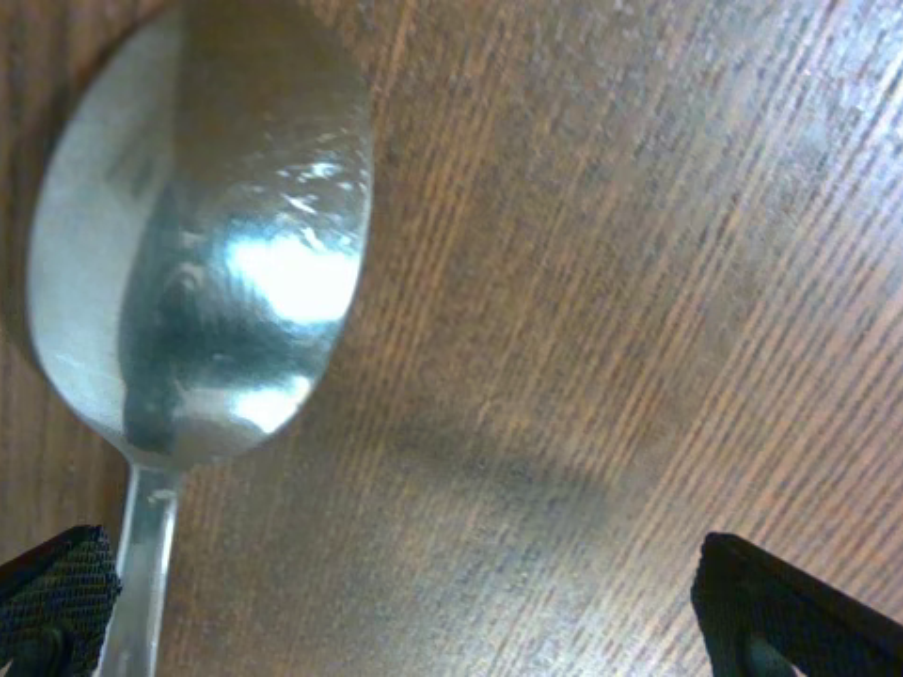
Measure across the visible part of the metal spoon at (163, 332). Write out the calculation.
Real span ≈ 4.0 cm
Edges: (27, 302), (327, 368)
Apparent span = sqrt((327 - 27)^2 + (368 - 302)^2) = 307 px
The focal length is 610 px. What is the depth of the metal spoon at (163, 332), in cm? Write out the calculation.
Depth = focal length * real span / apparent span = 610 * 4.0 / 307 = 7.9 cm
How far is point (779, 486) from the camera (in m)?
0.108
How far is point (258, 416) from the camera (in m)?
0.086
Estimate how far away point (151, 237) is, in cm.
7.8
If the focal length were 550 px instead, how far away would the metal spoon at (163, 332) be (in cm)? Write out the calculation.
Depth = focal length * real span / apparent span = 550 * 4.0 / 307 = 7.2 cm
